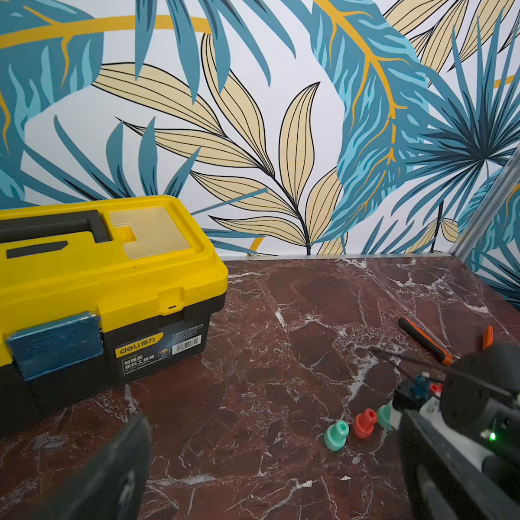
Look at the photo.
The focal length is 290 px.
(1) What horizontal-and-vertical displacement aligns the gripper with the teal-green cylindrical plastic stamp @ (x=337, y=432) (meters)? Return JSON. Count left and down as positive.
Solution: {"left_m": -0.079, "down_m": 0.262}
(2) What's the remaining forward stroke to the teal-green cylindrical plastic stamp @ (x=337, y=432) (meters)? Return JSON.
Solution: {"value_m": 0.174}
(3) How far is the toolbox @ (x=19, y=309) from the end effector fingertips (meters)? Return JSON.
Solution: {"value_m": 0.258}
